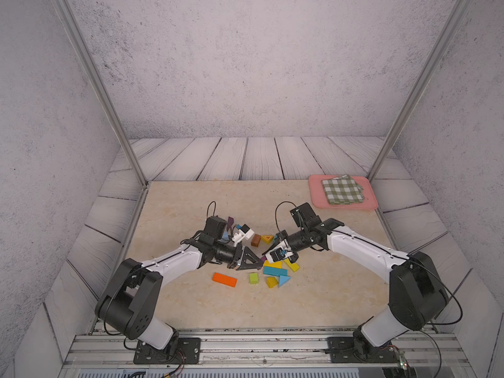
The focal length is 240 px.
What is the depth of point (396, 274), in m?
0.450
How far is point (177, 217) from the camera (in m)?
1.103
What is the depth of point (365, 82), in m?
0.896
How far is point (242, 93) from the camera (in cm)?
93.3
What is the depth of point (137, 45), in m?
0.803
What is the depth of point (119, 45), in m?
0.804
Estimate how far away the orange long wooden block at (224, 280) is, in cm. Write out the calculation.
Actual size ≈ 9.4 cm
Edge pixels: (212, 276), (236, 283)
Size in the image = √((236 - 212)² + (283 - 276)²) = 25 px
Distance from the camera = focal length × actual size / size in the image = 240 × 9.4 / 25 = 90.2 cm
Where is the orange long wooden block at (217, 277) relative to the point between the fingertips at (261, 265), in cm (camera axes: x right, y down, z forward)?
-15.7, 8.8, 14.3
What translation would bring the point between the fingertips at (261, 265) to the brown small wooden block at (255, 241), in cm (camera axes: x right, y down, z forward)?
-0.6, -3.8, 22.3
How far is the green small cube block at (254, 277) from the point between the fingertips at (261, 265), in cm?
13.4
